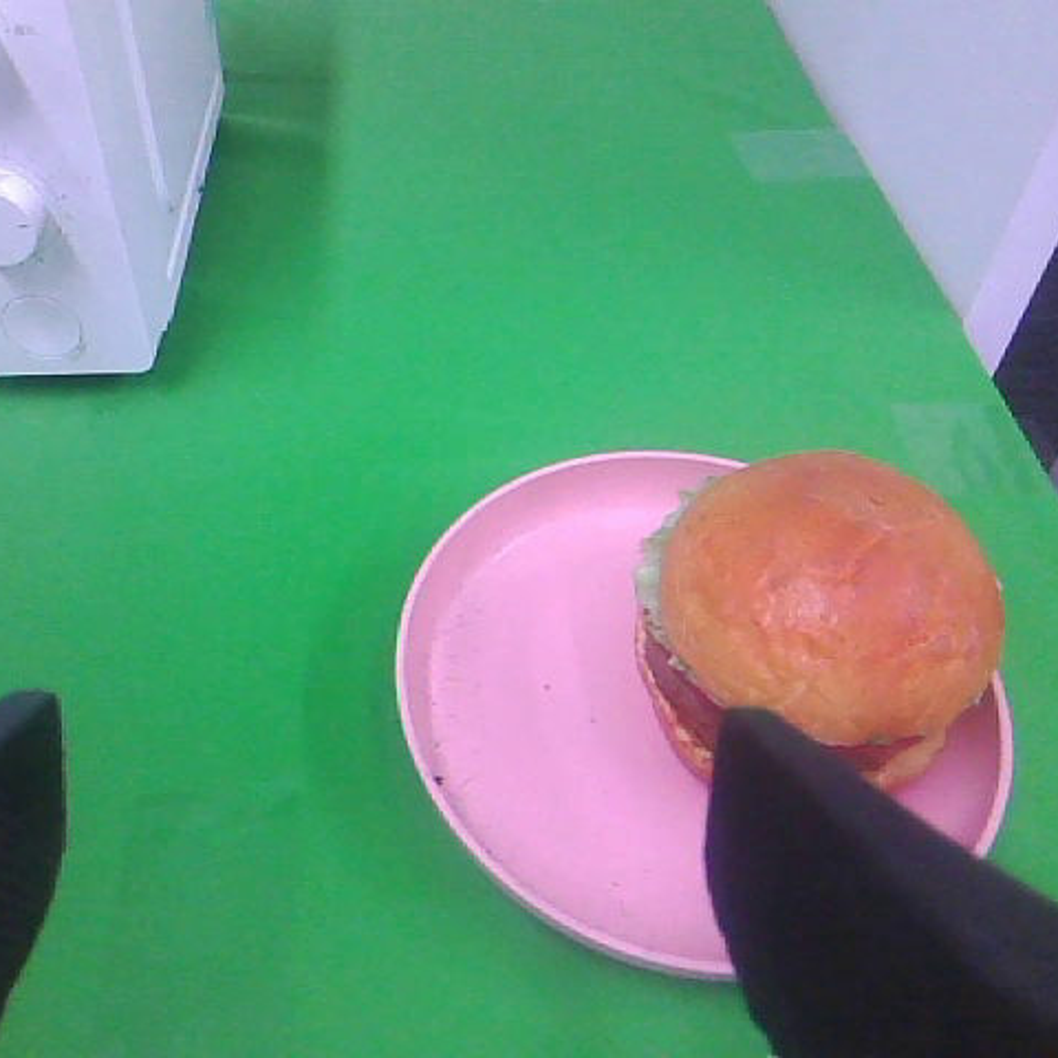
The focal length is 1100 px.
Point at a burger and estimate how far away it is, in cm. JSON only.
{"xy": [827, 602], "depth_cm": 30.8}
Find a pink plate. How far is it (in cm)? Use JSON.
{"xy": [541, 730], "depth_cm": 39.0}
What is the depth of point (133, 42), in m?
0.47
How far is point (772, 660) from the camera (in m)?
0.32
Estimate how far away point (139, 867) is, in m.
0.36
